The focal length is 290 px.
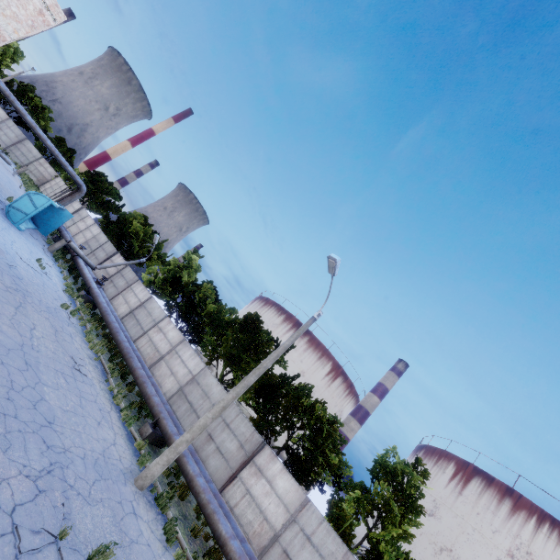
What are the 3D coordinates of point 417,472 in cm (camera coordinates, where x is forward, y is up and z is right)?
(1444, -931, 663)

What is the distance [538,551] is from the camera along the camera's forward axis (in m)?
51.1

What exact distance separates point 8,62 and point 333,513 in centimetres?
6239

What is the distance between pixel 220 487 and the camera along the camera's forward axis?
13.5 m

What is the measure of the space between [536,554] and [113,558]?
76.1 meters

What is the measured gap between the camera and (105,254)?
2852 cm

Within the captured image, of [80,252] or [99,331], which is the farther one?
[80,252]

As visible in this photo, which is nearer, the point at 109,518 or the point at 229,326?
the point at 109,518

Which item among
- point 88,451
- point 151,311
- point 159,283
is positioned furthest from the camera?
point 159,283

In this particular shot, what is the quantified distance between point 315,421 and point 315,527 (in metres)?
6.19

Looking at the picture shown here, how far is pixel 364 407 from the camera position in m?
69.9

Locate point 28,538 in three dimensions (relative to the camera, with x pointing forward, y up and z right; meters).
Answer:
(5.30, -4.69, -4.58)

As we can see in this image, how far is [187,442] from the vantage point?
10287 mm

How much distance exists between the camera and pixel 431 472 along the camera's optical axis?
69.1 meters

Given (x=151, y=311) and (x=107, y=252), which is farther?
(x=107, y=252)

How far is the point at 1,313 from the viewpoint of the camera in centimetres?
1006

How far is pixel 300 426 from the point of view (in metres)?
17.7

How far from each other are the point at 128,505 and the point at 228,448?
6.31 m

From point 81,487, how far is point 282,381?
42.8ft

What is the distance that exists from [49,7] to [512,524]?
95.0 m

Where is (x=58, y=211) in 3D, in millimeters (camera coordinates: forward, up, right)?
(24739, 5864, -18972)

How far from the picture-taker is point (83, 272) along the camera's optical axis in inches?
872

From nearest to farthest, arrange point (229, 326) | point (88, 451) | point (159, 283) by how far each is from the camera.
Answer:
point (88, 451) < point (229, 326) < point (159, 283)
